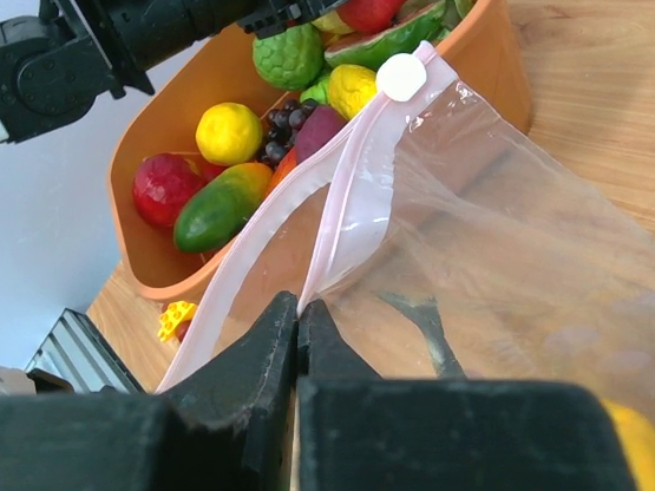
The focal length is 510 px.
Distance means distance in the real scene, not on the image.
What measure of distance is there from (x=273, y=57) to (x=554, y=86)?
26.9 cm

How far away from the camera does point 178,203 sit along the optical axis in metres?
0.49

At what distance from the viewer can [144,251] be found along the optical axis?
0.45m

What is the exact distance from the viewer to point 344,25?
0.49 metres

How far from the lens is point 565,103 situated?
0.46 metres

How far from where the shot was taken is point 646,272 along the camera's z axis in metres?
0.36

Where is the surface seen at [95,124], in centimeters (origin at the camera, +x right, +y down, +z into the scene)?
(-34.0, -17.7, 73.3)

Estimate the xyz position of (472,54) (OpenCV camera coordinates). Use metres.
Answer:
(0.099, -0.130, 0.345)

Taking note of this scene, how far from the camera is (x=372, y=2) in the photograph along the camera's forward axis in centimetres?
41.8

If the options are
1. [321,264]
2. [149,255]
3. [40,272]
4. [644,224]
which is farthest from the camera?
[40,272]

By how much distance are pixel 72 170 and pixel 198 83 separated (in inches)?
12.07

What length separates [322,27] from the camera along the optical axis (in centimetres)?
50.6

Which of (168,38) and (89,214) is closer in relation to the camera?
(168,38)

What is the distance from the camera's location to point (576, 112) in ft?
1.46

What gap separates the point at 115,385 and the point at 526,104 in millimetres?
571

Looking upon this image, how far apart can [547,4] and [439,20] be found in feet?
0.60

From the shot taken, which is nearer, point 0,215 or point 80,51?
point 80,51

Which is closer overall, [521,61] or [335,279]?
[335,279]

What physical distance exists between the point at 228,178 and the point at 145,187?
0.290 feet

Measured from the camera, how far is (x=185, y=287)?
0.37 m

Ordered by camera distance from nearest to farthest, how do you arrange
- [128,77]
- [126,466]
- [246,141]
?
[126,466], [128,77], [246,141]

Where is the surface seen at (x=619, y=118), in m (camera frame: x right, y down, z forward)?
(0.243, -0.106, 0.421)
